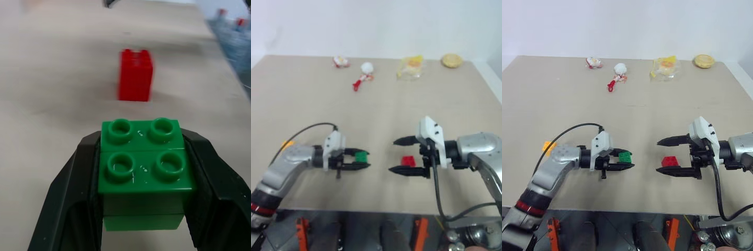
The photo places the green cube located at 145,168 at a depth of 7.0 centimetres.
The distance between the lens and the red cube located at 135,74 is 19.0 centimetres.
Measured from the camera, point 196,150 is 7.3 centimetres away.
Point 147,86 has a depth from the camera of 19.7 centimetres.
Looking at point 194,147 and point 107,91, the one further back is point 107,91.
Point 125,139 lies at roughly 7.7 centimetres from the camera.
